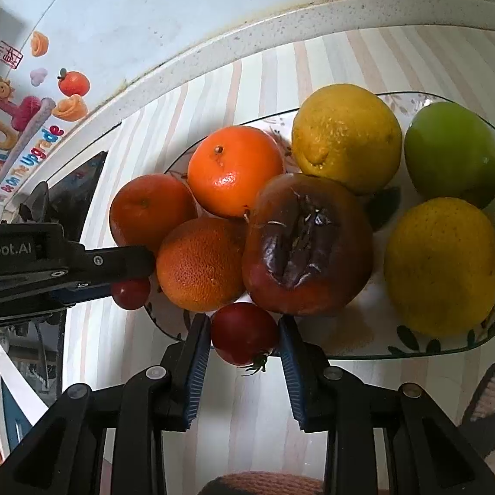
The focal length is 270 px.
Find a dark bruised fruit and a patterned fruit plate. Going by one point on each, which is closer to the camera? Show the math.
Dark bruised fruit: at (308, 245), depth ≈ 9.1 cm
Patterned fruit plate: at (368, 329), depth ≈ 11.9 cm
Compare the depths: 9.1 < 11.9
Closer: dark bruised fruit
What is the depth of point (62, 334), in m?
0.284
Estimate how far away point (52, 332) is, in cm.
29.7
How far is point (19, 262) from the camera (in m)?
0.065
